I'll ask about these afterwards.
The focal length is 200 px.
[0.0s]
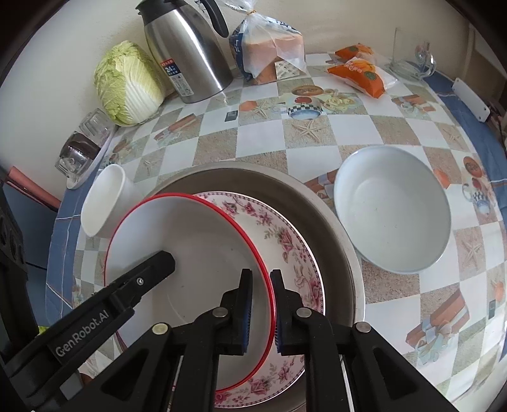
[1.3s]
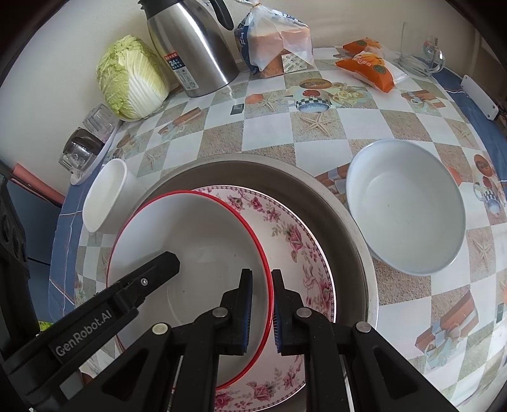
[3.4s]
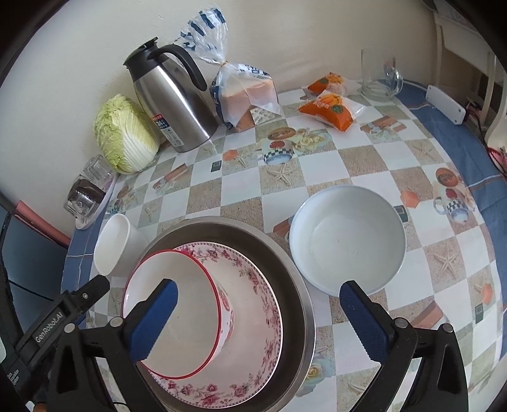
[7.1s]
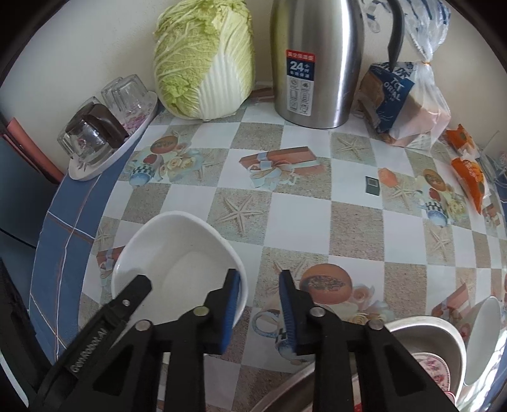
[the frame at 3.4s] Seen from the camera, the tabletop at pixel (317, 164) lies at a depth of 28.0 centimetres.
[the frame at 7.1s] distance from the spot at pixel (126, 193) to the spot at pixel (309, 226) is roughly 25.8 centimetres
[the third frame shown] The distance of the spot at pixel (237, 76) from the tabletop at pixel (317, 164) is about 22.1 centimetres.
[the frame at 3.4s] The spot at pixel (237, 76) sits 28.3 centimetres from the camera.
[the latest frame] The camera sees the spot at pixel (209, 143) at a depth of 25.7 centimetres.
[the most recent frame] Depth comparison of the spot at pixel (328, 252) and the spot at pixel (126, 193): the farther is the spot at pixel (126, 193).
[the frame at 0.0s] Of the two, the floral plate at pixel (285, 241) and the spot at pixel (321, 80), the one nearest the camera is the floral plate at pixel (285, 241).
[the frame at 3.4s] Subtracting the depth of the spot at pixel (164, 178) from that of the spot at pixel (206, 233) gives -18.2 centimetres.
